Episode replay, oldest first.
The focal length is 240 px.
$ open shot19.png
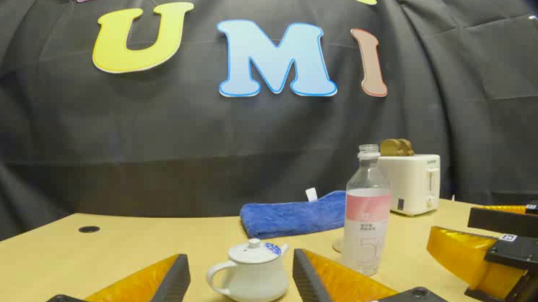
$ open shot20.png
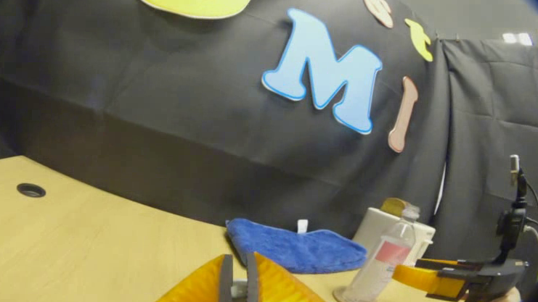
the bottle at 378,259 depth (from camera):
29.4 cm
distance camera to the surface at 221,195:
51.7 cm
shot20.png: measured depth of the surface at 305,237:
53.7 cm
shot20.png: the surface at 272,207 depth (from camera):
56.7 cm
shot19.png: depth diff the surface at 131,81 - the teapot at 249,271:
36.7 cm
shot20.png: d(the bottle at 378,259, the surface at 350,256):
22.1 cm
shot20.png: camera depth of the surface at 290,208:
58.6 cm
